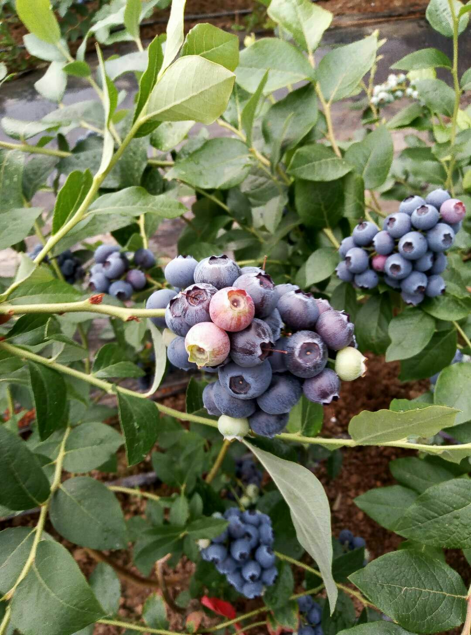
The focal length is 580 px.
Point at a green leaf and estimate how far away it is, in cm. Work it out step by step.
Position in the image: (304, 511)
Endpoints: (246, 441), (334, 606)
Apparent span = √((334 - 246)² + (606 - 441)²) = 187 px
True span ≈ 6.1 cm
Depth = focal length · true span / apparent span = 580 · 6.1 / 187 = 18.9 cm
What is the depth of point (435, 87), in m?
0.30
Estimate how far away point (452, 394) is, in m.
0.26
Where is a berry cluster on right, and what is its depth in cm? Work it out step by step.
Position in the image: (405, 247)
Endpoints: (343, 281), (465, 211)
Apparent span = √((465 - 343)² + (281 - 211)²) = 141 px
True span ≈ 6.6 cm
Depth = focal length · true span / apparent span = 580 · 6.6 / 141 = 27.1 cm
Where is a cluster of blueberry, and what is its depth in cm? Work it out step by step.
Position in the image: (253, 339)
Endpoints: (161, 289), (338, 390)
Apparent span = √((338 - 161)² + (390 - 289)²) = 204 px
True span ≈ 6.3 cm
Depth = focal length · true span / apparent span = 580 · 6.3 / 204 = 17.9 cm
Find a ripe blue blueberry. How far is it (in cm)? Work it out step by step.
Position in the image: (246, 380)
Endpoints: (219, 380), (271, 378)
Apparent span = √((271 - 219)² + (380 - 378)²) = 52 px
True span ≈ 1.6 cm
Depth = focal length · true span / apparent span = 580 · 1.6 / 52 = 17.8 cm
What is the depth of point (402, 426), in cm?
18.5
